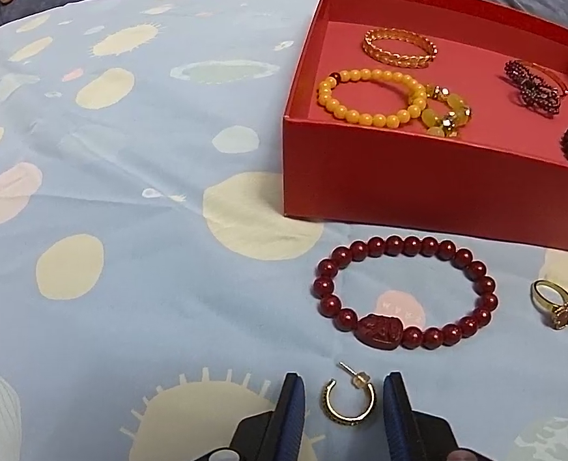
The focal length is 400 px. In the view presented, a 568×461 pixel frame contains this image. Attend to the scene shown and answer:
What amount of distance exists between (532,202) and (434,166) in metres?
0.047

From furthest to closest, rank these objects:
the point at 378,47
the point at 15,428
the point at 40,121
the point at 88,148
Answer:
the point at 378,47 > the point at 40,121 > the point at 88,148 > the point at 15,428

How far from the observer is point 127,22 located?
33.8 centimetres

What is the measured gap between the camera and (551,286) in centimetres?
14.4

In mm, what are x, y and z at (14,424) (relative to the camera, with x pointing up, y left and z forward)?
(-65, 102, 109)

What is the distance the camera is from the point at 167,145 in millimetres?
201

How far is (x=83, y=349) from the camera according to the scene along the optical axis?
0.129m

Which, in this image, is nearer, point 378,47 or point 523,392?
point 523,392

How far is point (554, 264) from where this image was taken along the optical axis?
151mm

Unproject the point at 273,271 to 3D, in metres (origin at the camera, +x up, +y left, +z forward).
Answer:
(-0.015, 0.004, 0.151)

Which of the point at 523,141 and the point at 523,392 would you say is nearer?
the point at 523,392

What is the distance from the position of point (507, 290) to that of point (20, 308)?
203 millimetres

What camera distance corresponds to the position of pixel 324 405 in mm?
117

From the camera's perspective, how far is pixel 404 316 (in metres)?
0.138

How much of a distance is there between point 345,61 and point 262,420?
0.791ft

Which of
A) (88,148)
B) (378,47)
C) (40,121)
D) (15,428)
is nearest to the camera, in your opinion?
(15,428)

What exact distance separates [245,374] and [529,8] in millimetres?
983

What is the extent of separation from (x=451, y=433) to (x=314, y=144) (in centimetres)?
10.0

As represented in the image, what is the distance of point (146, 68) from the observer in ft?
0.864

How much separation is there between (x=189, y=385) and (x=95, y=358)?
3.8cm

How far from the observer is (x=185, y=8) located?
0.350 metres

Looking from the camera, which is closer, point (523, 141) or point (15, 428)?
point (15, 428)

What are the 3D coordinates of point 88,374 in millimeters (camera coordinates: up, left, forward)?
(-48, 71, 124)
